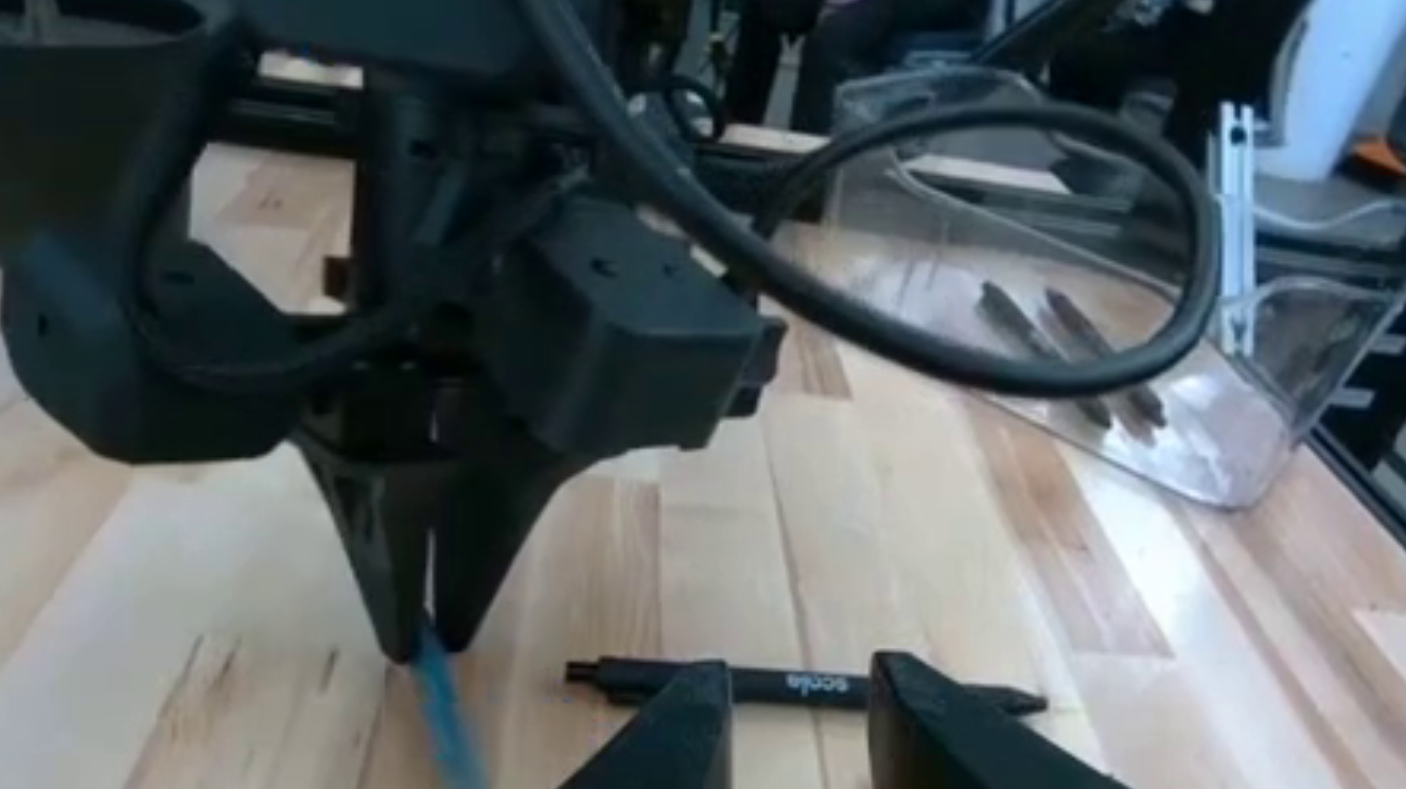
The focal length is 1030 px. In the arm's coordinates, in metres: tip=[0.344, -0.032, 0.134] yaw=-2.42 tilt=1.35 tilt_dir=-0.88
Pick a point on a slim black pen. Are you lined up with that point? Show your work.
Slim black pen: pixel (806, 688)
Spot straight below the gripper: below the image
Offset right in the image ≈ 0.041 m
Offset up in the image ≈ 0.146 m
Image right, in the arm's axes = (cos(yaw), sin(yaw)) = (cos(-2.42), sin(-2.42)) = (-0.751, -0.661)
Image up, in the arm's axes = (-sin(yaw), cos(yaw)) = (0.661, -0.751)
Move = offset right × image right + offset up × image up = 0.041 × (-0.751, -0.661) + 0.146 × (0.661, -0.751) = (0.066, -0.137) m
Goal = tip + move = (0.344, -0.032) + (0.066, -0.137) = (0.410, -0.169) m
Distance to move = √(0.066² + (-0.137)²) = 0.152 m
Lined up (within 0.02 m)? 0.152 ≥ 0.02, so no
